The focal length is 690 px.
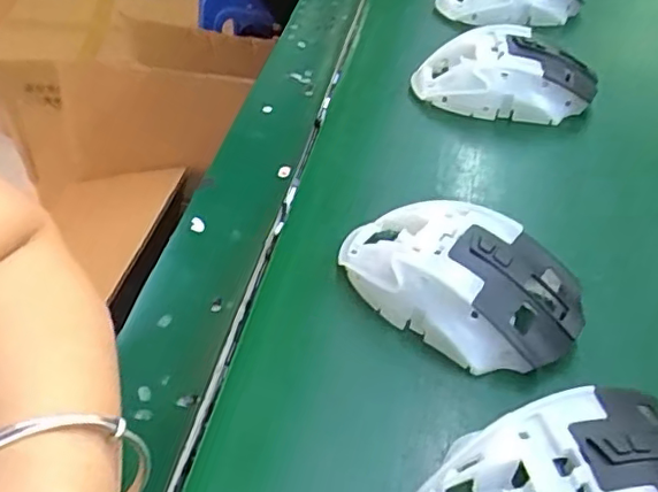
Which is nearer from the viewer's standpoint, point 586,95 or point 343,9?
point 586,95

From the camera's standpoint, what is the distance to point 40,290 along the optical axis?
0.258 meters

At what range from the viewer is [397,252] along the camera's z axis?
31.4 cm

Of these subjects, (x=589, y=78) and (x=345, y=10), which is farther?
(x=345, y=10)

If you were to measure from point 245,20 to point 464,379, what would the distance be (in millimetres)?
1105

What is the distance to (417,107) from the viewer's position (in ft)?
1.475

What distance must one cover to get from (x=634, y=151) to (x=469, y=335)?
0.229m

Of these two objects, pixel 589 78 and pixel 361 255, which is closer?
pixel 361 255

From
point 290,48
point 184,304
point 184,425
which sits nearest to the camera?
point 184,425

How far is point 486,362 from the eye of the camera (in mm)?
297

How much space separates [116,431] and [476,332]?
153 millimetres

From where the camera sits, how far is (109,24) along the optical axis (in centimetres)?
145.4

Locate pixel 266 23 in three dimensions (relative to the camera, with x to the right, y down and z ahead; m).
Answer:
(-0.115, -0.407, 1.252)

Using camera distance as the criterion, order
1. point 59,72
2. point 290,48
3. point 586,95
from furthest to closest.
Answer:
point 59,72, point 290,48, point 586,95

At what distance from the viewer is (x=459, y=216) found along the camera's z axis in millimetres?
322

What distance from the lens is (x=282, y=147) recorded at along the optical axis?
40.9 cm

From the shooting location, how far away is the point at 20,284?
0.255m

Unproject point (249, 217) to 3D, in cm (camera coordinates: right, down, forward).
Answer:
(-4.3, -1.5, 36.5)

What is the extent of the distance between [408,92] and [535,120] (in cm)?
8.4

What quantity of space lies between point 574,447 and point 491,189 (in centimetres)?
18.9

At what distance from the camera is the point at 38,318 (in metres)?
0.249

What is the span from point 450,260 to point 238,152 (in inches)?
6.24

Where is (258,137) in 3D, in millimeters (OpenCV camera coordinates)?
(-43, -66, 417)
